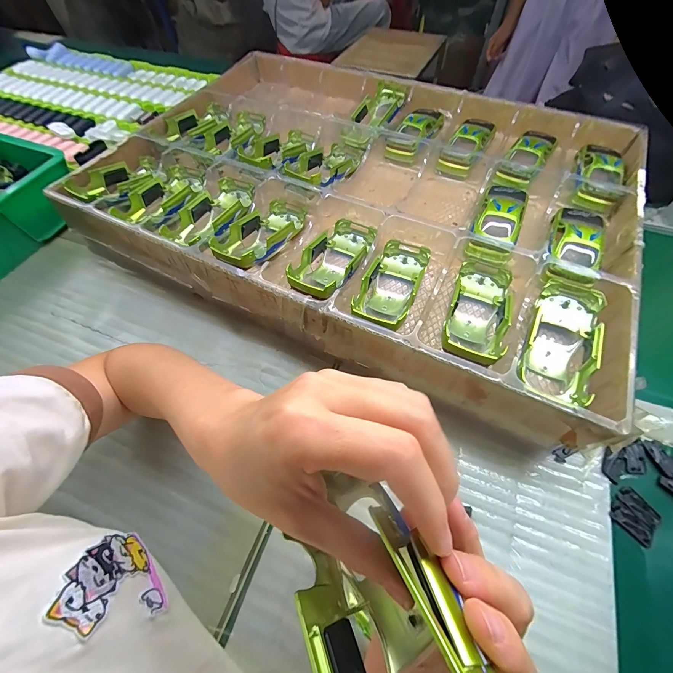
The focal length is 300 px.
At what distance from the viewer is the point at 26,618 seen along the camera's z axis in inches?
5.72

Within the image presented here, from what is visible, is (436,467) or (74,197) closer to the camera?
(436,467)

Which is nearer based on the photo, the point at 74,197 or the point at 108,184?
the point at 74,197

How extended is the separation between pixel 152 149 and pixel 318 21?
5.373ft

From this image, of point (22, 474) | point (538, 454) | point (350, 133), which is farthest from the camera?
point (350, 133)

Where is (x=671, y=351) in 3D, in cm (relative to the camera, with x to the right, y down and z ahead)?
(48.4, 2.2, 43.9)

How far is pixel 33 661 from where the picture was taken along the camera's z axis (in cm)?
14.0

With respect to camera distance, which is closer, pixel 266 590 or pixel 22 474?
pixel 22 474

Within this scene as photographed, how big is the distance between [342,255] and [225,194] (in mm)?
187

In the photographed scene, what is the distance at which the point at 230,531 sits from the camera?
0.275 m

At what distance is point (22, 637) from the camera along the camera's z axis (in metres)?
0.141

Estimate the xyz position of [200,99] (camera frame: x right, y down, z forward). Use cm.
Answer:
(-22.3, -38.9, 49.8)

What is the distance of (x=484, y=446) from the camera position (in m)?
0.303

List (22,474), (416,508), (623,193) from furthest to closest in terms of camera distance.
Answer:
(623,193)
(22,474)
(416,508)

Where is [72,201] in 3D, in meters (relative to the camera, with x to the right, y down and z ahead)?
(-0.316, -0.161, 0.363)

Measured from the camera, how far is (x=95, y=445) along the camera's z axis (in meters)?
0.308

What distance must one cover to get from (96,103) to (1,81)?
275 mm

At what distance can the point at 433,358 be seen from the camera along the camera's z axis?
25.0 cm

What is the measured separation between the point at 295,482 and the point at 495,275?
1.019 ft

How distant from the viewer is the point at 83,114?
63.4cm

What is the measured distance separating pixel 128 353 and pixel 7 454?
105mm

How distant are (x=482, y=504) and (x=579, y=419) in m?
0.118

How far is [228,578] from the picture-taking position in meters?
0.259
